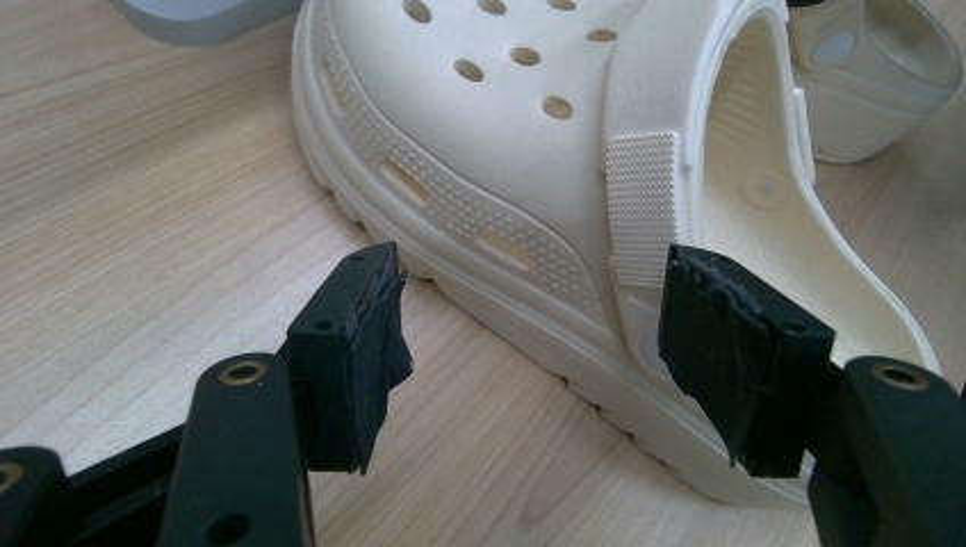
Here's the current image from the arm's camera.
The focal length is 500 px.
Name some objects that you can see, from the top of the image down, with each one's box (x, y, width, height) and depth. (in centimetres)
white clog shoe: [294, 0, 642, 506]; 12.8 cm
white clog shoe: [788, 0, 173, 164]; 23.4 cm

